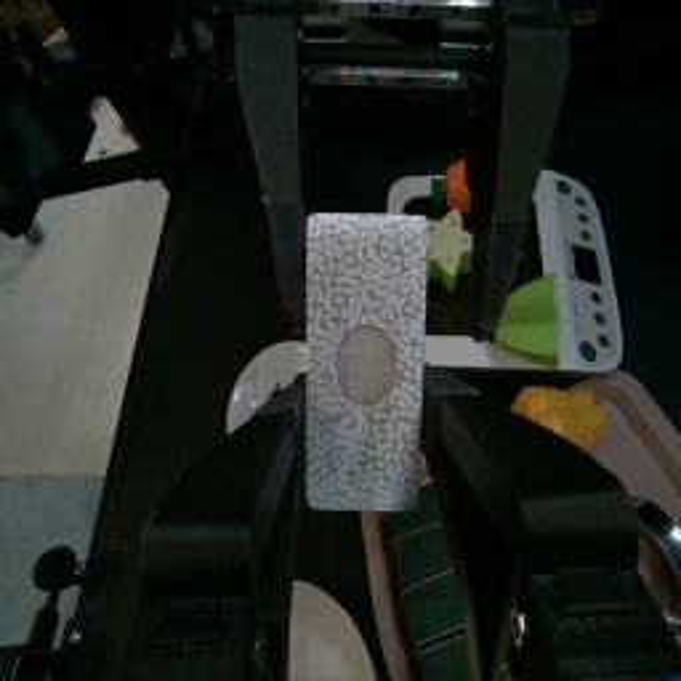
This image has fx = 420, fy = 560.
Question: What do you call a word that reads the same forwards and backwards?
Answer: A palindrome

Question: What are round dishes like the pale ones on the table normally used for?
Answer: They are normally used for holding or serving food.

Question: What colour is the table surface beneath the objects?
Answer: The table surface is black.

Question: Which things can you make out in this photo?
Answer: There is a patterned rectangular block held by dark gripper fingers, a white appliance with buttons, some toy-like fruit or vegetable pieces, pale round dishes and a pinkish tray.

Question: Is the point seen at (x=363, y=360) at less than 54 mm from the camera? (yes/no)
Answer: no

